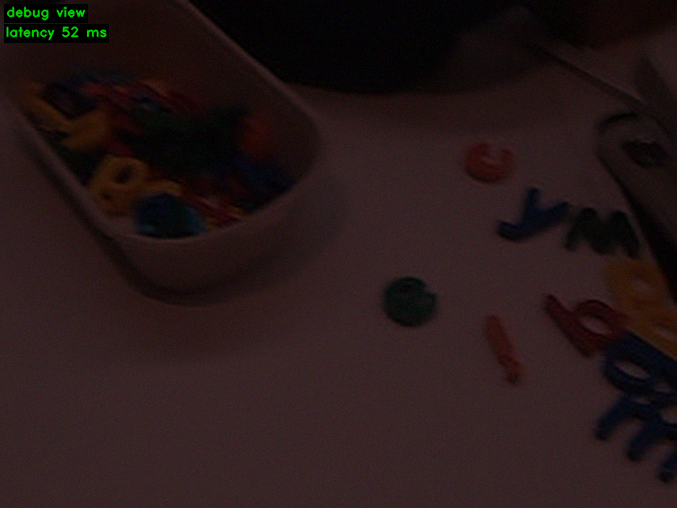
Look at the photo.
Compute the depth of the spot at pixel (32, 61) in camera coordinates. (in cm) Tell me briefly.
Around 54.4 centimetres.
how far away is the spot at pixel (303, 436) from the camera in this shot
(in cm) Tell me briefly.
Depth: 43.1 centimetres.
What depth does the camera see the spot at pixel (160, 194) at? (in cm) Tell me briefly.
Its depth is about 50.8 centimetres.
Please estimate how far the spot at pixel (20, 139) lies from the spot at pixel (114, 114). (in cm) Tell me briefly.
About 5.8 centimetres.
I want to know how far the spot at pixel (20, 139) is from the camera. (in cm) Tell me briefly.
Estimated at 55.5 centimetres.
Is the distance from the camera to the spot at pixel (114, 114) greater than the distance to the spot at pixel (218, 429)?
Yes.
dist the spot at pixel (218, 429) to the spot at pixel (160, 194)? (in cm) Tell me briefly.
12.8 centimetres or so.
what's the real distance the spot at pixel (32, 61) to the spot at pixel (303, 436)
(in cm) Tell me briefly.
Best guess: 24.7 centimetres.
